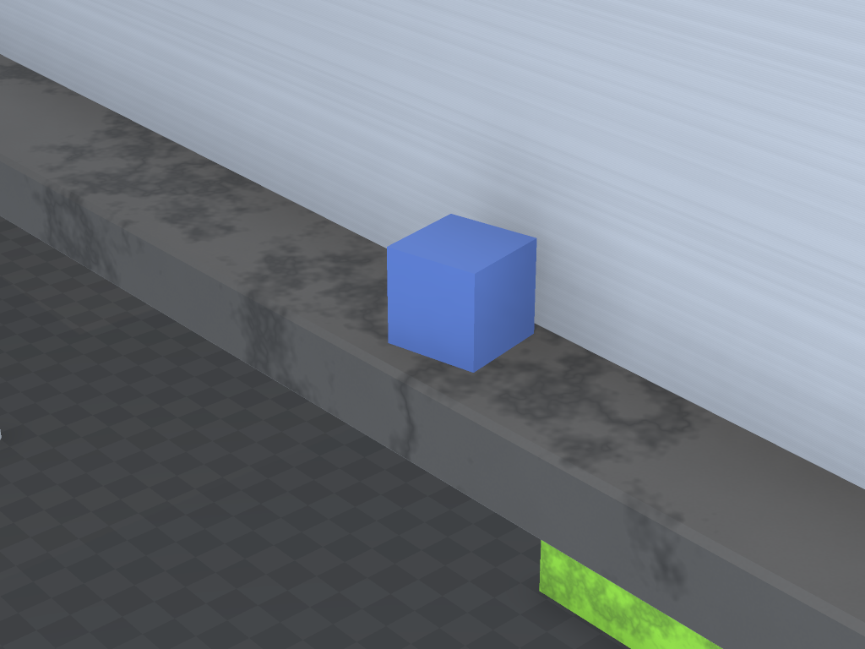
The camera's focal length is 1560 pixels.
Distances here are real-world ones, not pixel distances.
How far is the point at (410,202) from the point at (270,2)?
96 mm

I want to know how far the block located at (461,291) is from the camera.
458 mm

Farther one, the point at (325,422) or the point at (410,295)?
the point at (325,422)

Which would the camera see as farther away: the point at (610,242) or the point at (48,24)?
the point at (48,24)

Please determine how far apart the block located at (461,291) and the point at (48,24) are.
336 mm

how about the point at (524,325), is it farther than 240 mm from the camera
yes

